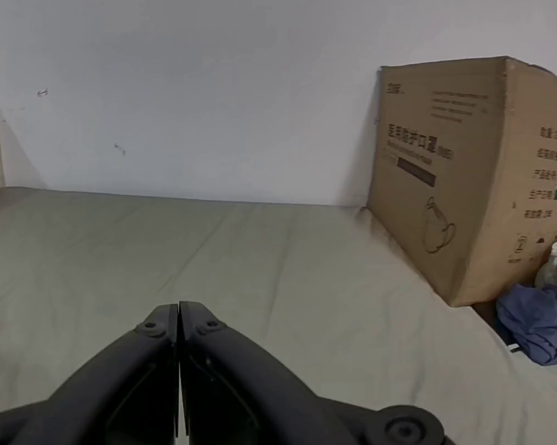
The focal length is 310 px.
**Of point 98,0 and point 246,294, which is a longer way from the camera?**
point 98,0

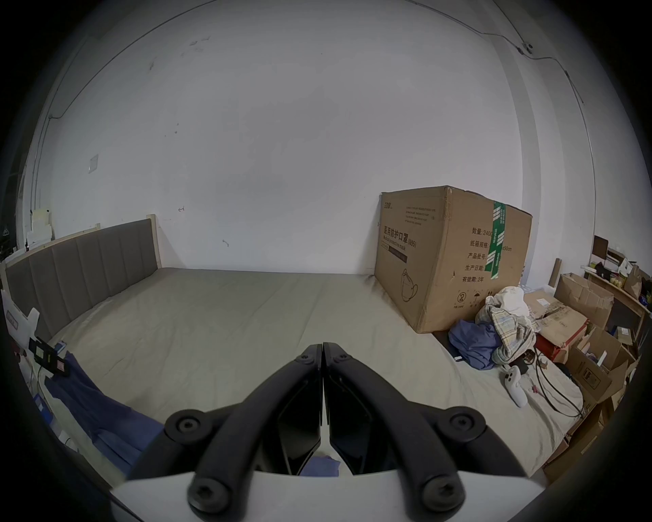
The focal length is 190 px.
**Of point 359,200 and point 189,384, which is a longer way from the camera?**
point 359,200

